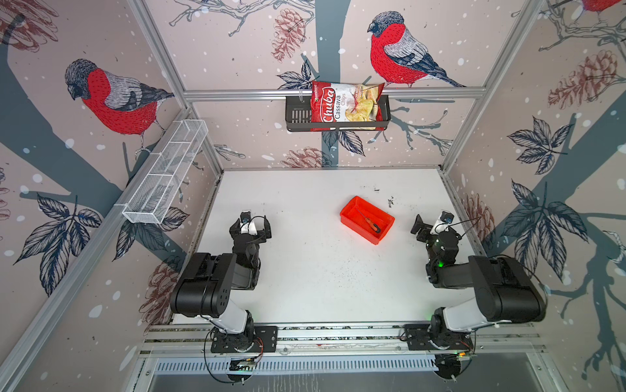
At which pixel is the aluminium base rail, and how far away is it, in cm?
(308, 340), 75.9 cm
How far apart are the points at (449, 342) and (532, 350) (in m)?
0.289
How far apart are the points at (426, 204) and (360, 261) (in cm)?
42.1
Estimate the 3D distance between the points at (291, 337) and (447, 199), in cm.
88.5
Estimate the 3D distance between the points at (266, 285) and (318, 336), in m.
0.255
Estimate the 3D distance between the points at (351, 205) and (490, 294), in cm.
63.0
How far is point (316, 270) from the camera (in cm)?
90.0
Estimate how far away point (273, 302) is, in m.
0.829
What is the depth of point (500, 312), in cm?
44.1
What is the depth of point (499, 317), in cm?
44.6
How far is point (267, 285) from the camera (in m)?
0.883
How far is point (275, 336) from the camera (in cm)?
75.0
